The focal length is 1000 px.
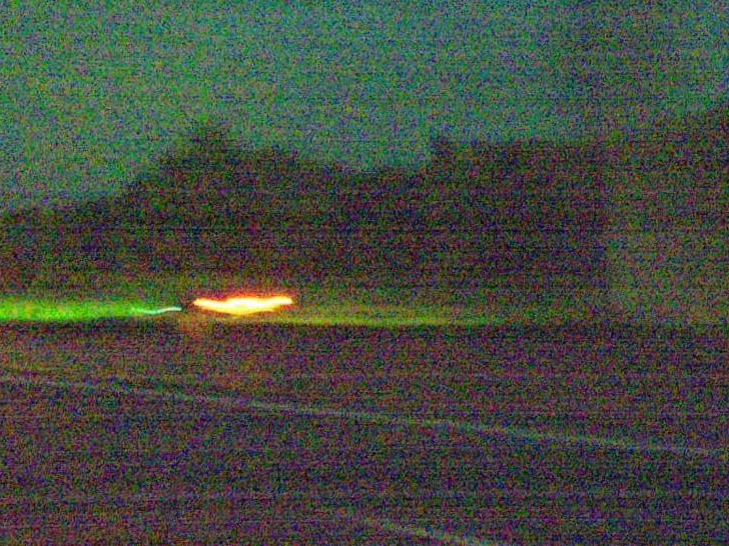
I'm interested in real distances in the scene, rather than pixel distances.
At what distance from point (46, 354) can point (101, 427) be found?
10180 millimetres

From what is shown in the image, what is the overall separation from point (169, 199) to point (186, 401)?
47893 millimetres

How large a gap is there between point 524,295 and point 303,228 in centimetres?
1771

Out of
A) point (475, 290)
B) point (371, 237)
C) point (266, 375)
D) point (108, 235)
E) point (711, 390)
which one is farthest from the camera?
point (108, 235)

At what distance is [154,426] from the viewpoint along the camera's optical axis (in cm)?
1205

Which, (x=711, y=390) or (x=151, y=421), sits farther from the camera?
(x=151, y=421)

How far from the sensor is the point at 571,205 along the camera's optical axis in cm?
4141

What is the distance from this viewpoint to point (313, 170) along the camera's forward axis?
204 feet

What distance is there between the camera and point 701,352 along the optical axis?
1009cm

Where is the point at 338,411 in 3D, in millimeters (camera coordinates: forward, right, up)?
(12732, -292, -1701)

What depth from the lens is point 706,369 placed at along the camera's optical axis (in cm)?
1004

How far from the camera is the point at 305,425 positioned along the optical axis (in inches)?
454

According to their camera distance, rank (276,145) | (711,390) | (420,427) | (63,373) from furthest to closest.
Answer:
(276,145), (63,373), (420,427), (711,390)

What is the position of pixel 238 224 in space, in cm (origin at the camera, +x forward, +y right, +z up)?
(5997, -719, 273)

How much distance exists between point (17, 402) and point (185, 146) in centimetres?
5116

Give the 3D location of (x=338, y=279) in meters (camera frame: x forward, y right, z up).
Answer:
(54.64, -1.27, -0.34)

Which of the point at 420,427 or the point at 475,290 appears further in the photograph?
the point at 475,290

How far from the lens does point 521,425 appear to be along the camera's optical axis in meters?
10.8

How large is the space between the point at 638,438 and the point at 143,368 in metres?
11.1

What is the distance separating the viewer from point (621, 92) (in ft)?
38.4

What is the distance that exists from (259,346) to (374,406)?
11.1 feet

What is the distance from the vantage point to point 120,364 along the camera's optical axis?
19.1 meters
